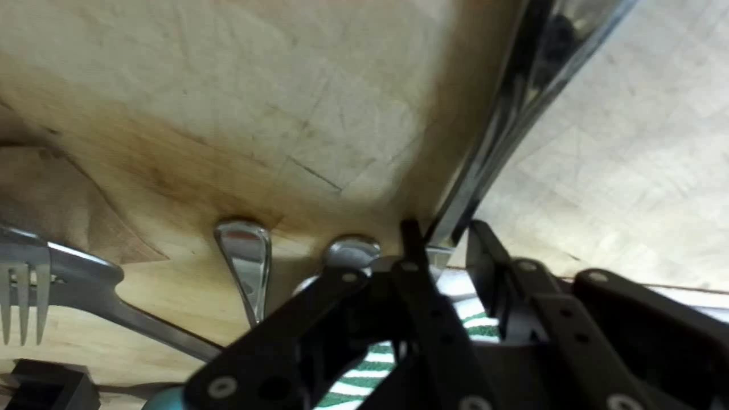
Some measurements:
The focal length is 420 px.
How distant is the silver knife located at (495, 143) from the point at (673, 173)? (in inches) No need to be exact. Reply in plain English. distance from the point at (673, 173) to the silver knife located at (495, 143) is roughly 3 inches
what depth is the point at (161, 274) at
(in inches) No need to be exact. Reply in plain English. The point at (161, 274) lies at roughly 8 inches from the camera.
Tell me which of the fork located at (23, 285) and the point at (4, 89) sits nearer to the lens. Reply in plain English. Comparing the fork located at (23, 285) and the point at (4, 89), the smaller distance from the camera belongs to the point at (4, 89).
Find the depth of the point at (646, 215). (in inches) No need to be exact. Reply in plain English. In this image, the depth of the point at (646, 215) is roughly 6 inches.
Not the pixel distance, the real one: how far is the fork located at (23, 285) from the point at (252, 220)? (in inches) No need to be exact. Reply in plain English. The straight-line distance between the fork located at (23, 285) and the point at (252, 220) is 4 inches.
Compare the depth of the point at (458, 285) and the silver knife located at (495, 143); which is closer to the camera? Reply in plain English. The nearer to the camera, of the point at (458, 285) and the silver knife located at (495, 143), is the silver knife located at (495, 143).
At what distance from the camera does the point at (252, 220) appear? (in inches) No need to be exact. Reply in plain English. From the lens, the point at (252, 220) is about 7 inches away.
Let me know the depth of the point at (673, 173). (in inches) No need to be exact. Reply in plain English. The z-distance from the camera to the point at (673, 173) is 6 inches.
